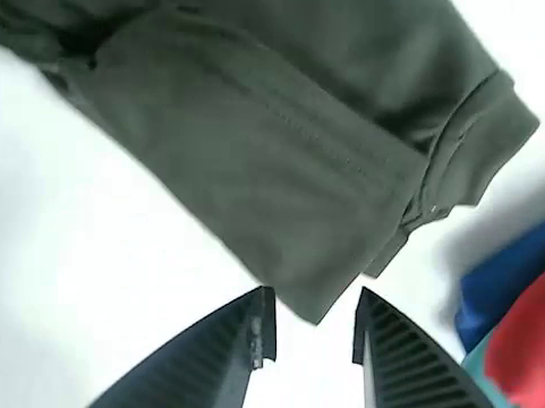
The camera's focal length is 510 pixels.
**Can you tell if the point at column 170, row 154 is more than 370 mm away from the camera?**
Nope.

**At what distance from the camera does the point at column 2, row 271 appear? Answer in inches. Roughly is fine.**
9

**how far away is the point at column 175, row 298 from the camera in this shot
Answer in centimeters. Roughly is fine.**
22

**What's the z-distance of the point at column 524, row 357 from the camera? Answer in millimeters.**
179

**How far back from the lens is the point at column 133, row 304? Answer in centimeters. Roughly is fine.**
22

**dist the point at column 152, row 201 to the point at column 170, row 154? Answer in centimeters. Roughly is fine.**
2

